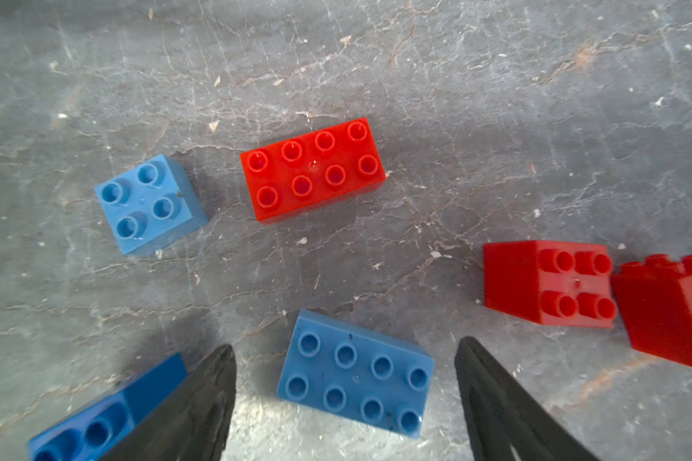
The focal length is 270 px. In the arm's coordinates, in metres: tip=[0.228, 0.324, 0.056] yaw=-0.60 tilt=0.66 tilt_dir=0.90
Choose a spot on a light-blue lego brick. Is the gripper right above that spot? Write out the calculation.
Light-blue lego brick: pixel (354, 373)
Where the gripper would land: (343, 348)
Gap right in the image ≈ 0.005 m
Gap up in the image ≈ -0.010 m
Image right, in the arm's axes = (cos(yaw), sin(yaw)) = (cos(-0.60), sin(-0.60)) = (0.825, -0.565)
Image up, in the arm's axes = (-sin(yaw), cos(yaw)) = (0.565, 0.825)
Move = gap right · image right + gap up · image up = 0.005 · (0.825, -0.565) + (-0.010) · (0.565, 0.825) = (-0.002, -0.011) m
New position = tip + move = (0.228, 0.324) + (-0.002, -0.011) = (0.226, 0.313) m
Length of the move = √((-0.002)² + (-0.011)²) = 0.011 m
Lined up (within 0.02 m)? 0.011 < 0.02, so yes
